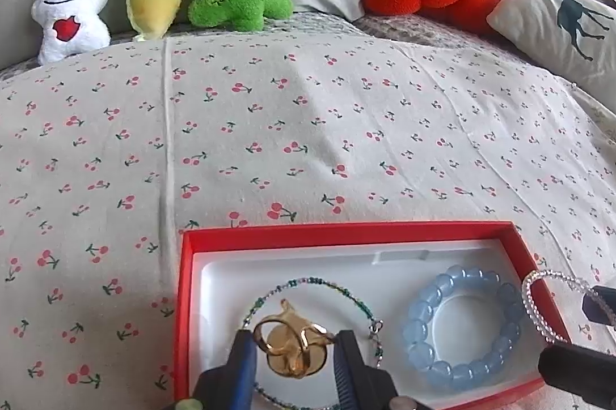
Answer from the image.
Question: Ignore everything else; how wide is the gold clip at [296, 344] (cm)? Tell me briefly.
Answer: The breadth of the gold clip at [296, 344] is about 2.2 cm.

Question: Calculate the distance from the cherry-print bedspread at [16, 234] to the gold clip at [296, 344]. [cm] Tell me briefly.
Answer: Between the cherry-print bedspread at [16, 234] and the gold clip at [296, 344], the distance is 21.6 cm.

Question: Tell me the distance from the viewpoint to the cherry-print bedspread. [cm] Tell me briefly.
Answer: The cherry-print bedspread sits 19.2 cm from the camera.

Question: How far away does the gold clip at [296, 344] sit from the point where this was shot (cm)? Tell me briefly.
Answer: The camera is separated from the gold clip at [296, 344] by 12.1 cm.

